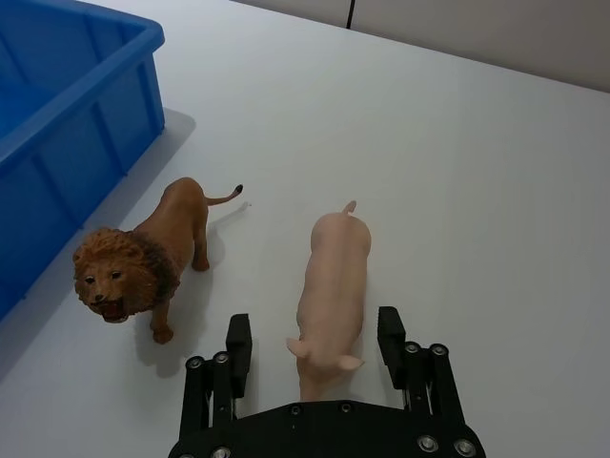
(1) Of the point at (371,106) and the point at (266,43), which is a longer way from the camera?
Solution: point at (266,43)
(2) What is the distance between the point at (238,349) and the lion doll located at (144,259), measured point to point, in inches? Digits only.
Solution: 2.1
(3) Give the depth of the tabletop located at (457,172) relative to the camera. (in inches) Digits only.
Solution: 11.2
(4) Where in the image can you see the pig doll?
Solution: (334,272)
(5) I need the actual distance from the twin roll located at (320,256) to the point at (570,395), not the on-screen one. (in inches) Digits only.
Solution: not visible
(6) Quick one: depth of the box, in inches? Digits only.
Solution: 7.7
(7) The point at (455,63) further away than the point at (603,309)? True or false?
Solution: true
